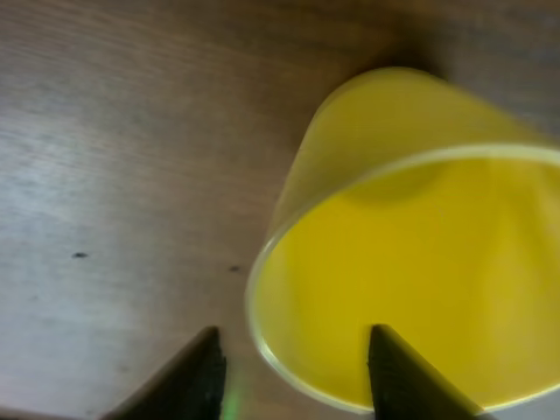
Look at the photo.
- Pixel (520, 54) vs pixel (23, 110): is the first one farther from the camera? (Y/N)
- N
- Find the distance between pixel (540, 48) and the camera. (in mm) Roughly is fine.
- 119 mm
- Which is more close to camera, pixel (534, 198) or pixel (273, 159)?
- pixel (534, 198)
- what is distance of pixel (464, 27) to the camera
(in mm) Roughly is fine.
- 118 mm
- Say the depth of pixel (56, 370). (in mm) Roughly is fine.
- 255 mm
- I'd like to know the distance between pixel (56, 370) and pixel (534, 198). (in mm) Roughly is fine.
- 288 mm
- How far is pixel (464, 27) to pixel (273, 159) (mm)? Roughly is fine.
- 80 mm
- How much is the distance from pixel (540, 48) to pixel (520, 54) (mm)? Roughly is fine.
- 6 mm
